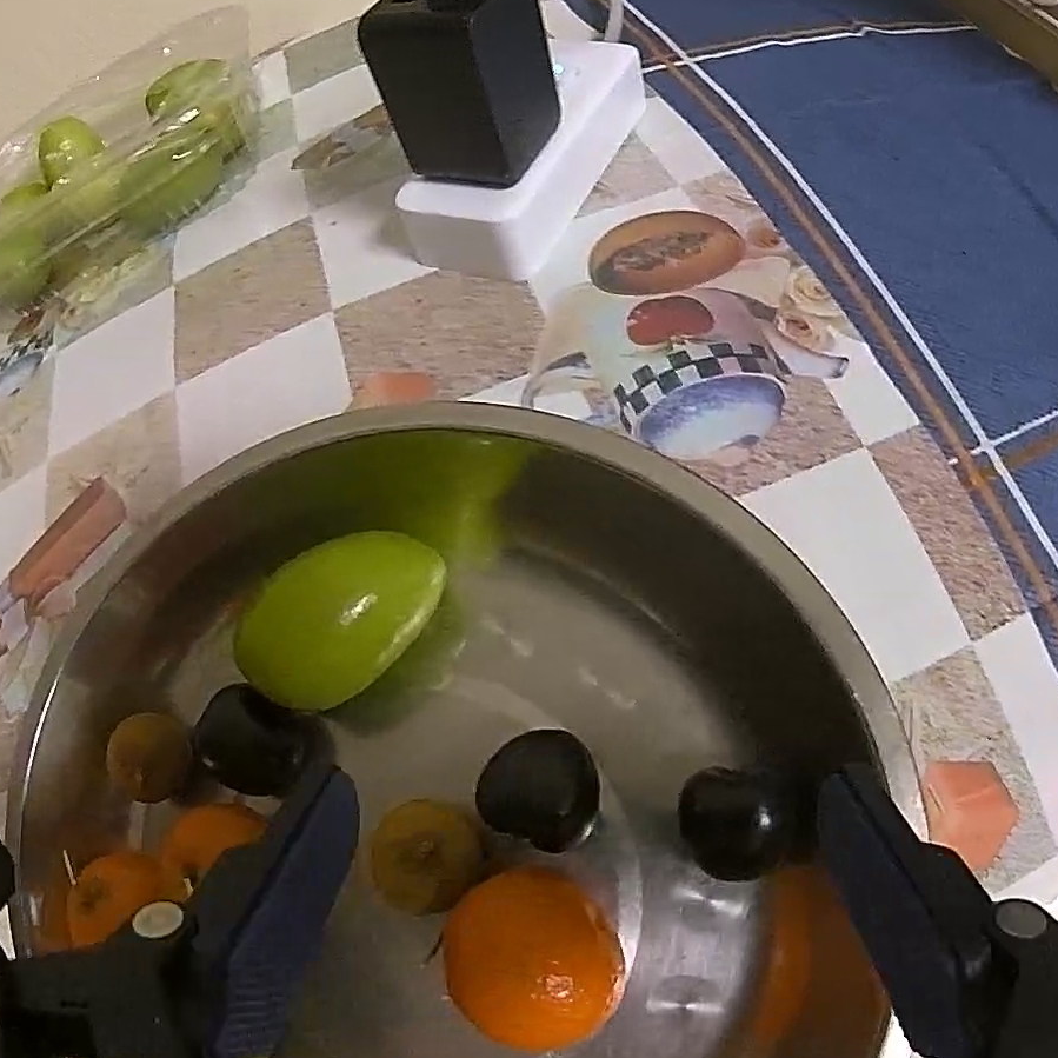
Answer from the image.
In the robot's view, is the green fruit at column 347, row 606 narrower than 0.017 m? Write 1 for yes and 0 for no.
=> 0
in this photo, which way does the round steel dish at column 621, row 606 have to slide to end up at the green fruit at column 347, row 606: right or left?
=> left
